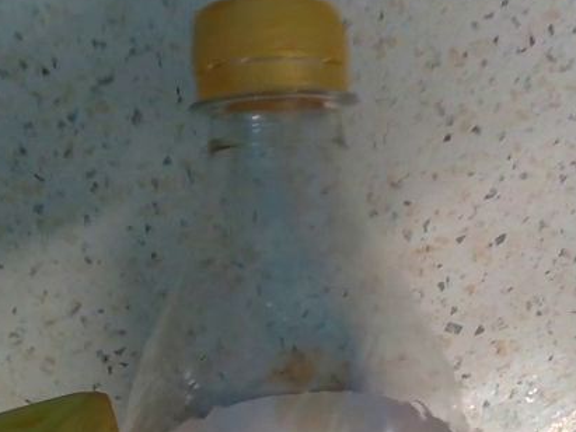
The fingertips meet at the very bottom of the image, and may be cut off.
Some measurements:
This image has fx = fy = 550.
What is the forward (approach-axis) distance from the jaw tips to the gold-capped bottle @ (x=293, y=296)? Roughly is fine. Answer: 5 centimeters.
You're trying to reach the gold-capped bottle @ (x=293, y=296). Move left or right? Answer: Left.
